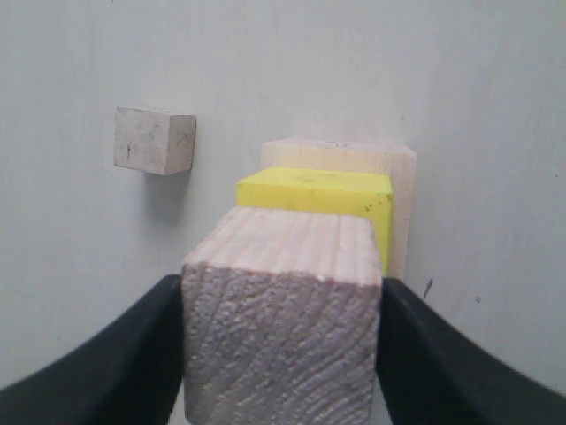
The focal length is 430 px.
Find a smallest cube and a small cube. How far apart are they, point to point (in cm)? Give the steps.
Smallest cube: pixel (156, 140), depth ≈ 28.2 cm
Small cube: pixel (283, 327), depth ≈ 9.8 cm
Difference across the image ≈ 10.3 cm
Depth difference = 28.2 − 9.8 = 18.4 cm
Total distance = √(difference across the image² + depth difference²) = √(10.3² + 18.4²) = 21.1 cm
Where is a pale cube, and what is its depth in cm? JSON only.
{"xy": [400, 167], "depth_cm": 21.3}
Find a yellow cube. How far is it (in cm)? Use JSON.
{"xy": [318, 199], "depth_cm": 16.2}
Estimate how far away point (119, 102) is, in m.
0.325
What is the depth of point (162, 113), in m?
0.278
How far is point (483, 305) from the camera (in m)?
0.291
